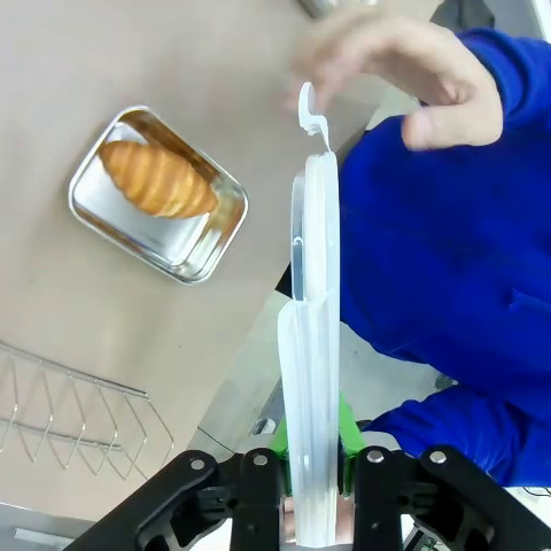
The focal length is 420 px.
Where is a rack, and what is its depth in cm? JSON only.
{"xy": [99, 421], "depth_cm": 46.8}
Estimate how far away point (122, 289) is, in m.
0.450
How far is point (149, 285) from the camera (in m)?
0.471
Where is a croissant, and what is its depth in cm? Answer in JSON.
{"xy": [155, 177], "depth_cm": 39.9}
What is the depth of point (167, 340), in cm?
50.6
